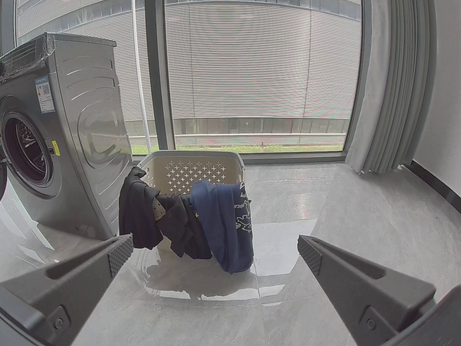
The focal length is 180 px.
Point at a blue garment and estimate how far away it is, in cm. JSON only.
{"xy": [220, 205], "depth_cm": 47.2}
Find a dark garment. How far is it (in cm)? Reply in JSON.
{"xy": [179, 225], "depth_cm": 48.0}
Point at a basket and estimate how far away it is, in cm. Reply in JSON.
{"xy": [172, 170], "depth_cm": 76.3}
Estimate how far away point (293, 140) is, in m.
1.323
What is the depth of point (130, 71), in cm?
110.0
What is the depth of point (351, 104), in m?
1.170
